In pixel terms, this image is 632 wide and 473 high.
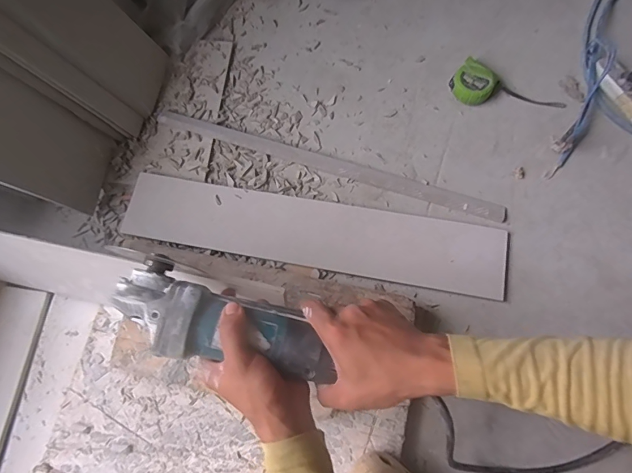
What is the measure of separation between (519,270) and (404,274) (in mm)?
170

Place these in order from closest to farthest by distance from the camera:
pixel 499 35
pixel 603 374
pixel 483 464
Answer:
pixel 603 374
pixel 483 464
pixel 499 35

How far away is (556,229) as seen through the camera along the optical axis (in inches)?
23.91

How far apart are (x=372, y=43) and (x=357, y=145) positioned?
0.658ft

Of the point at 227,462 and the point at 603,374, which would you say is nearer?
the point at 603,374

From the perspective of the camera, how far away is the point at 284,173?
2.186ft

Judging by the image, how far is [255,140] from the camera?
681 millimetres

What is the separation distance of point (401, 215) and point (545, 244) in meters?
0.220

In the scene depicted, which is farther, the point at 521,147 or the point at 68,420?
the point at 521,147

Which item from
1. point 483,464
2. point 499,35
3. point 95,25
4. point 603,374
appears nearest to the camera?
point 603,374

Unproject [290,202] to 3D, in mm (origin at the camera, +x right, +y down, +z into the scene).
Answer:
(-40, -54, 628)

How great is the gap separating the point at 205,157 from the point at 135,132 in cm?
13.7

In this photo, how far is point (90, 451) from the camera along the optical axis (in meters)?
0.551

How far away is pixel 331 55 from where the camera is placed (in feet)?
2.373

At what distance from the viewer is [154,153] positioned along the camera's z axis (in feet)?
2.268

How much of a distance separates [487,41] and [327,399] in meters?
0.674

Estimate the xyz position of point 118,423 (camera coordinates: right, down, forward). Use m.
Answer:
(-0.277, 0.262, 0.560)

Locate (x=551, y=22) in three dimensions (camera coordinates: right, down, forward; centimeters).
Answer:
(41.6, -37.7, 70.6)

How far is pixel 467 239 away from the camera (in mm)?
599

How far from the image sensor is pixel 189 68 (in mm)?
739

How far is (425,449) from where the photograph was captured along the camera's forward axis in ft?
1.777

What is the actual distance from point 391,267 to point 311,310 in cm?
24.8

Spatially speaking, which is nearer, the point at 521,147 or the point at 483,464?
the point at 483,464
